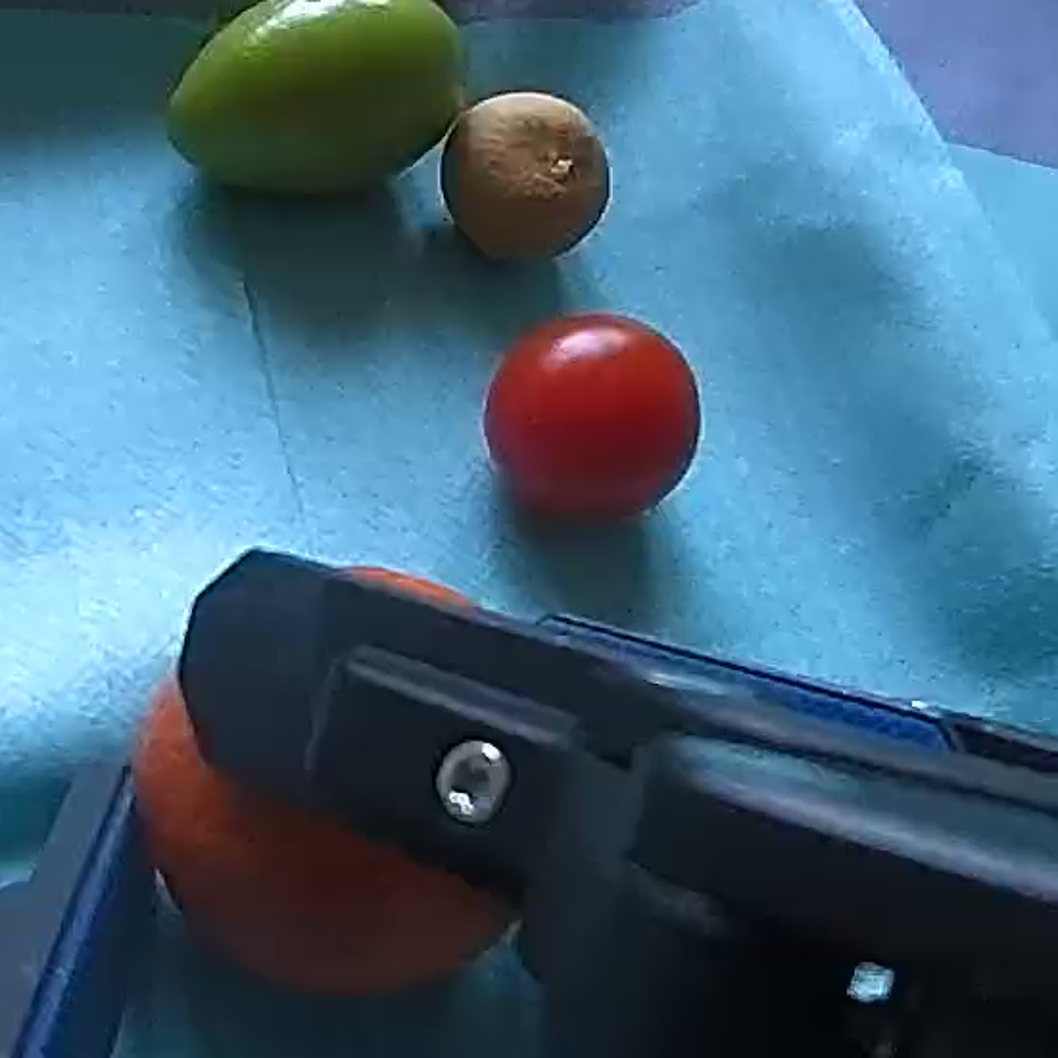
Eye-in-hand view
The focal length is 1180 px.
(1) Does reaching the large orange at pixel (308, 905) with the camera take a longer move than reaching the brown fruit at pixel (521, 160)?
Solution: No.
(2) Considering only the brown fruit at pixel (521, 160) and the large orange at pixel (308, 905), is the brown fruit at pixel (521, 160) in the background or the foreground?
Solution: The background.
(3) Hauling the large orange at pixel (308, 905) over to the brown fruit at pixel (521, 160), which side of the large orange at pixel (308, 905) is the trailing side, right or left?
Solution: Left.
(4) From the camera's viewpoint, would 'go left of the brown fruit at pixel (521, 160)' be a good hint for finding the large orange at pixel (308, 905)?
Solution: Yes.
